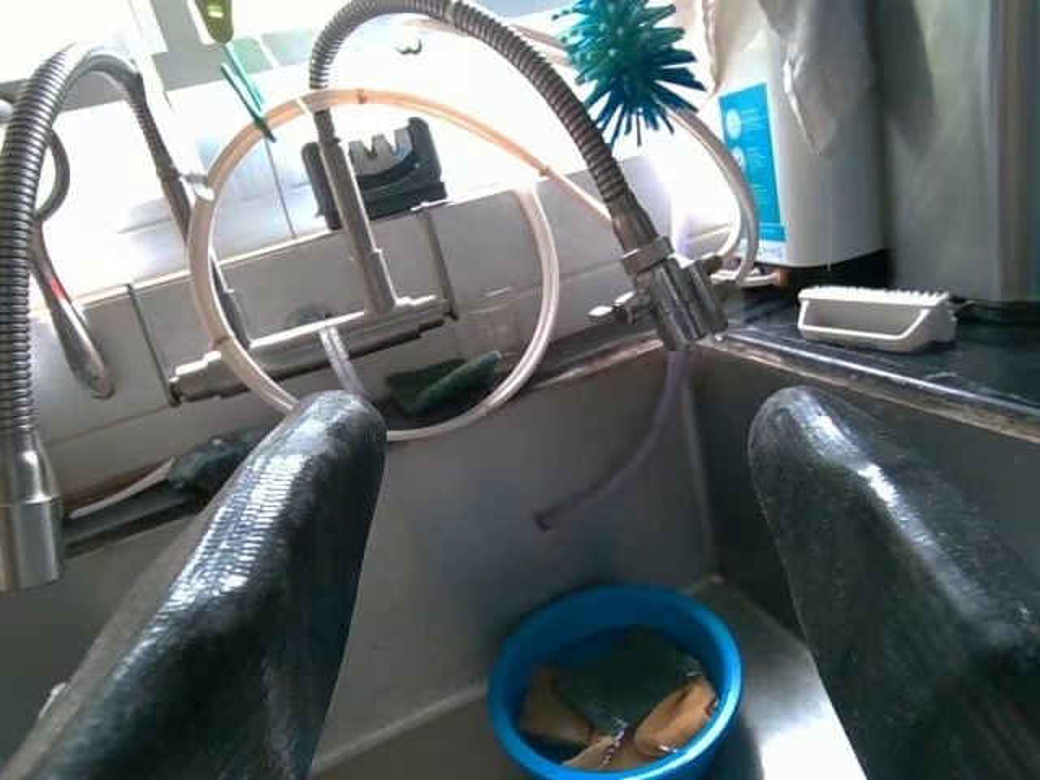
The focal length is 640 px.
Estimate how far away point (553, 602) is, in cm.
48.4
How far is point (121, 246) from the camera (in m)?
0.47
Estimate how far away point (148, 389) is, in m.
0.43
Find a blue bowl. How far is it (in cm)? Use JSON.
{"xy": [615, 608], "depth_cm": 47.3}
